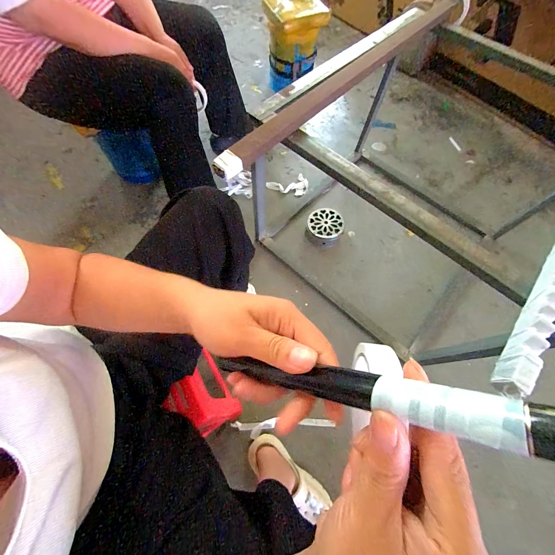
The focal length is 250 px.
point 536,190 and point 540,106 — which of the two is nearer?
point 536,190

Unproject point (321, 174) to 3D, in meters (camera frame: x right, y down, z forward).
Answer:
(0.186, -0.432, 1.060)

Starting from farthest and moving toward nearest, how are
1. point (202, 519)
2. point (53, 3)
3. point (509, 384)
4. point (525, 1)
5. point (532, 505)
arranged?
point (525, 1) > point (532, 505) > point (53, 3) > point (202, 519) > point (509, 384)

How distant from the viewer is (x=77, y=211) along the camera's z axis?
97.8cm

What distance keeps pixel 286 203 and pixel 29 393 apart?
92.2 centimetres

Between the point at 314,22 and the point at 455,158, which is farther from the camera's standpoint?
the point at 455,158

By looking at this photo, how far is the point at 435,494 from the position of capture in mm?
117

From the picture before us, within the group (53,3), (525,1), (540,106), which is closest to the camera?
(53,3)

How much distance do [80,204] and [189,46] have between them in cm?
67.5

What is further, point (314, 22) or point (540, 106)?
point (540, 106)

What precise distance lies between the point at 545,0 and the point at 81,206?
186.5cm

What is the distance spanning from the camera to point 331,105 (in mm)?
1240

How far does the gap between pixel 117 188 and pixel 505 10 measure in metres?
1.70

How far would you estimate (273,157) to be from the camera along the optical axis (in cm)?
110.7

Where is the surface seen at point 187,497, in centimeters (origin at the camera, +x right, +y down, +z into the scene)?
(-14.5, 35.4, 40.9)

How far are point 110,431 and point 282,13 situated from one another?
4.748ft

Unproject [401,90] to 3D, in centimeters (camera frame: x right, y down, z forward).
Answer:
(62.6, -94.7, 128.3)

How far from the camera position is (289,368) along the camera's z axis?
163 mm

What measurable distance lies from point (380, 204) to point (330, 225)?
0.47 metres

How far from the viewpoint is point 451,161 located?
116.5 centimetres

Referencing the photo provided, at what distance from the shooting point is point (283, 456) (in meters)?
0.63

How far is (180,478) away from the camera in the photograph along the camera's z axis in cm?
42.7

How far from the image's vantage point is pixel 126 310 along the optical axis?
25.2 cm
